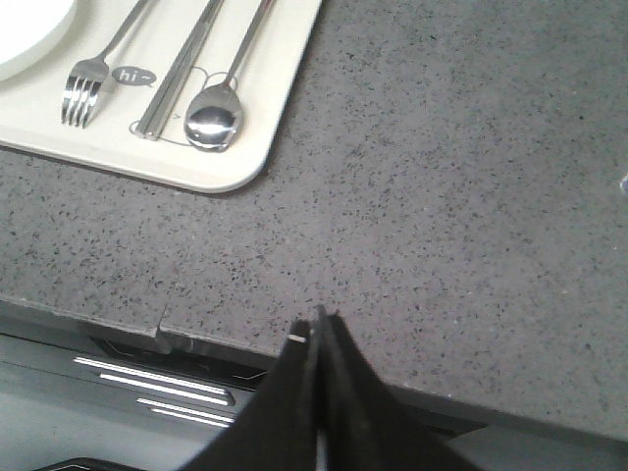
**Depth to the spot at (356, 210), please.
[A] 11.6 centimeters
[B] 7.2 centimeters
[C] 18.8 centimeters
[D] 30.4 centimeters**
D

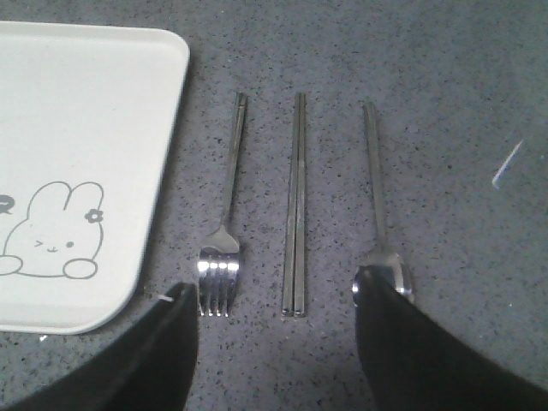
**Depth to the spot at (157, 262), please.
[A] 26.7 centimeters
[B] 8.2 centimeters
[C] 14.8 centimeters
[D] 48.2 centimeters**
A

